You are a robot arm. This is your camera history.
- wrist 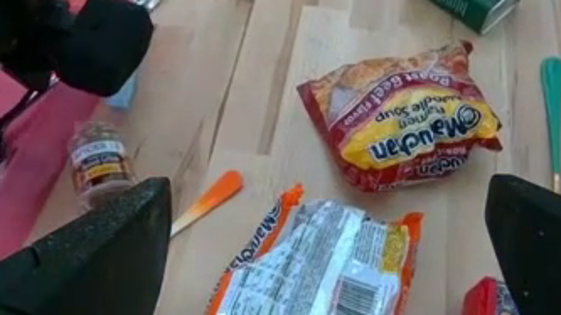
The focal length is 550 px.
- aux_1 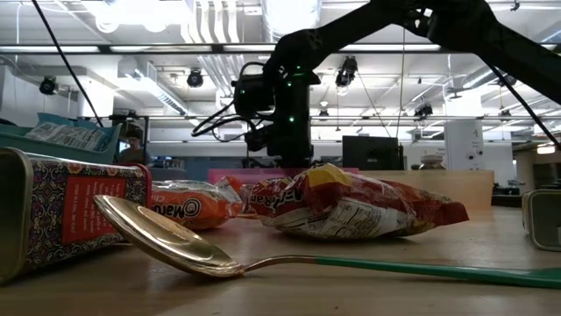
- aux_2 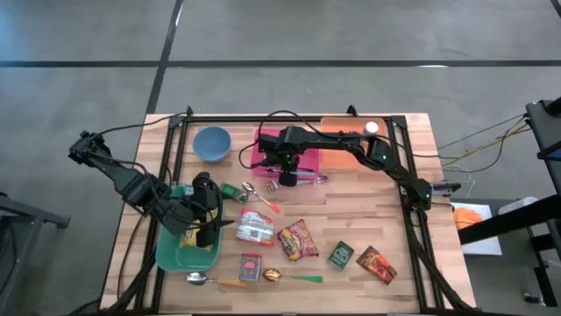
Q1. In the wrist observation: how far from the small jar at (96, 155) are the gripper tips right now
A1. 11.4 in

